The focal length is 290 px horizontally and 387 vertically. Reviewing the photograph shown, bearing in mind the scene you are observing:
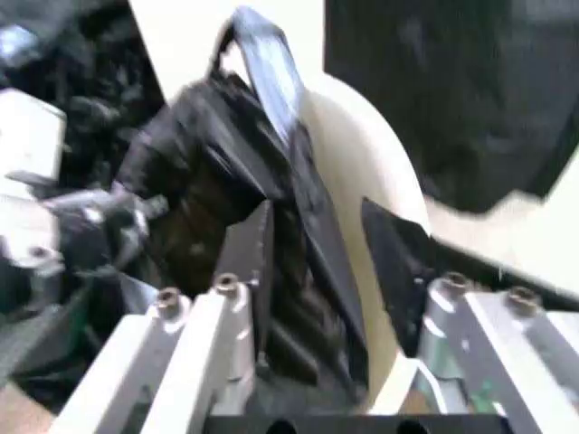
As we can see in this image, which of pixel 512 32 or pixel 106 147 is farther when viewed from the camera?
pixel 106 147

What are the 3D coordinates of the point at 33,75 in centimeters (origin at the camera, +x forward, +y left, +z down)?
(60.7, 52.6, -22.5)

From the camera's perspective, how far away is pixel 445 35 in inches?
12.33

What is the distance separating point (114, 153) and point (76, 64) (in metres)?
0.18

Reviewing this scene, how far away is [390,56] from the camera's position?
1.184 feet

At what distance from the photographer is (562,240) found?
41.2 centimetres

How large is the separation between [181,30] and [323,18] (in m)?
0.32

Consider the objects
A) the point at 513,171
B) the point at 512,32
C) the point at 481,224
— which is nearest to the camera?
the point at 512,32

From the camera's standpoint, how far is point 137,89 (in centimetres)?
73.1

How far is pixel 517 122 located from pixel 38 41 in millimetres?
848

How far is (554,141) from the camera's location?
0.32 meters

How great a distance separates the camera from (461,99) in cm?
33.0

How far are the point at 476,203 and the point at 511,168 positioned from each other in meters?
0.05

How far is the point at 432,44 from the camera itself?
325 millimetres

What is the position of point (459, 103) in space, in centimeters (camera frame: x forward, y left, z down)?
(33.4, -20.1, -10.0)

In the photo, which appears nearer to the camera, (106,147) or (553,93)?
(553,93)

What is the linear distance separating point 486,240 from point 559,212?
4.08 inches

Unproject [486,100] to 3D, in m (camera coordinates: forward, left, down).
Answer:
(0.313, -0.218, -0.096)

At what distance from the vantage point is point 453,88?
0.33 meters

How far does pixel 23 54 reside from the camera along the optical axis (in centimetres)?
59.7

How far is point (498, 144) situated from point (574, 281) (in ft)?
0.86

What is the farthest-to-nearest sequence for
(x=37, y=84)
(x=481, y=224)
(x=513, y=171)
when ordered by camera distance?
(x=37, y=84) → (x=481, y=224) → (x=513, y=171)

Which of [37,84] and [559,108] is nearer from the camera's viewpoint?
[559,108]
